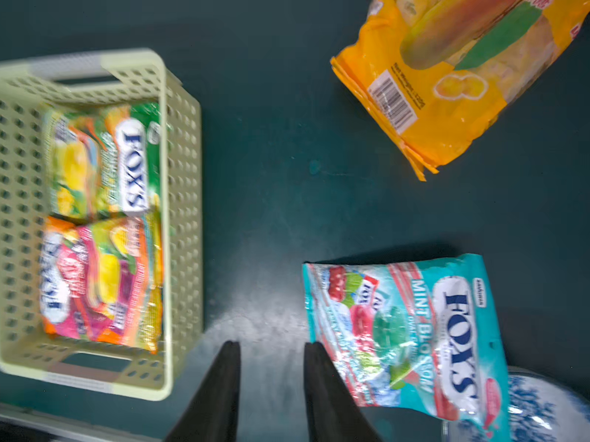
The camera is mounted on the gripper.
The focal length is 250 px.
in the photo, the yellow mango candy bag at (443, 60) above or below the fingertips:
above
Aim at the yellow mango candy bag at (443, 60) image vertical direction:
up
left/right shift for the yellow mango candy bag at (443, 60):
14.6 cm right
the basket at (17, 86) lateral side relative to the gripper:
left
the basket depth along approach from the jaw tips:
22.9 cm
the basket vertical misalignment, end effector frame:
8.5 cm up
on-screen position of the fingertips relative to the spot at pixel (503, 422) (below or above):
above
